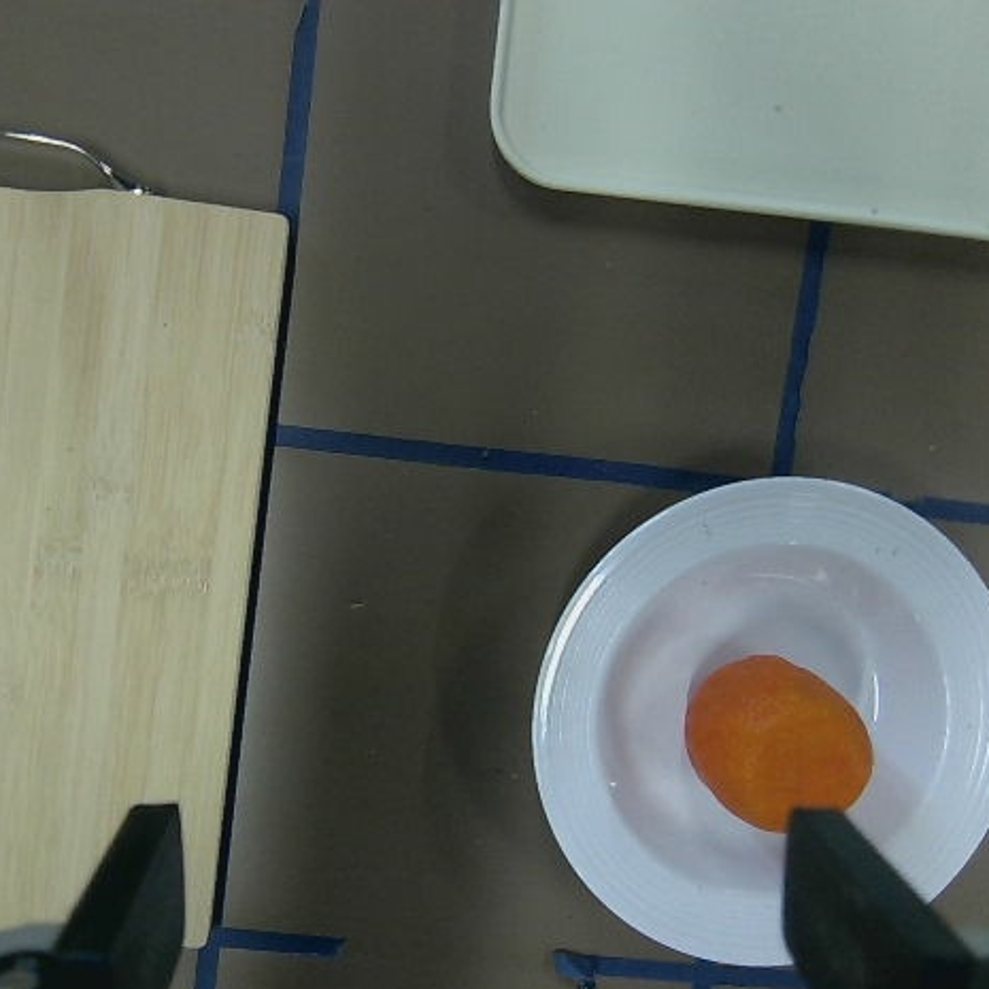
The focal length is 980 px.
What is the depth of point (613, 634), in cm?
43.5
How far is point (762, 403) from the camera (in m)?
0.459
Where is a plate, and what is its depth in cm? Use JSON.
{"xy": [815, 573], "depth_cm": 44.8}
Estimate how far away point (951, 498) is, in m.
0.468
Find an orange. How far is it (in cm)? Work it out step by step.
Location: (777, 743)
Edges: (719, 800), (832, 687)
Apparent size = √((832 − 719)² + (800 − 687)²) = 160 px
Physical size ≈ 6.7 cm
Depth = focal length × physical size / apparent size = 980 × 6.7 / 160 = 41.0 cm
